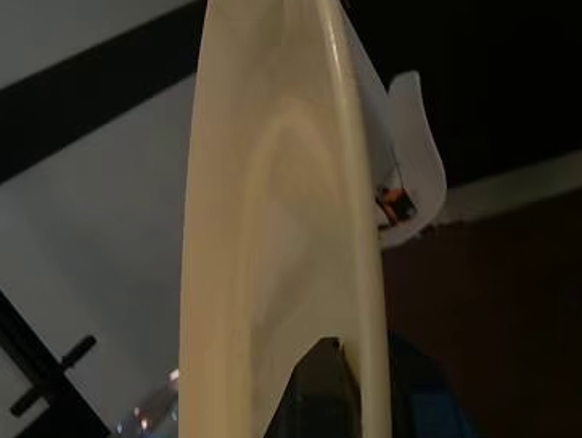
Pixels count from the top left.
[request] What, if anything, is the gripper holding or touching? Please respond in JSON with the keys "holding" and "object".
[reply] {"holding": true, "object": "smooth cream-coloured dish-like object with a raised rim"}
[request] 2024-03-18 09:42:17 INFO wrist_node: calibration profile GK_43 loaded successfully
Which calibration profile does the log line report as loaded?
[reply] GK_43
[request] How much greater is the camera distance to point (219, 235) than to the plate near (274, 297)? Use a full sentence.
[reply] The depth of point (219, 235) minus the depth of the plate near (274, 297) comes out to 1.2 inches.
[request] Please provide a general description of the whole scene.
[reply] A smooth, cream-coloured object with a raised rim dominates the centre of a dimly lit view, with dark gripper fingers at the bottom edge. Behind it is a curved white piece with something orange and black beside it. The background includes a grey surface with black strips on the left and a dark brown area on the right.
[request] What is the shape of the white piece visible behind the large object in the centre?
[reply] Curved, with a rounded edge
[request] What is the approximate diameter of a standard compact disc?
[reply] A standard compact disc is approximately 12 centimetres in diameter.
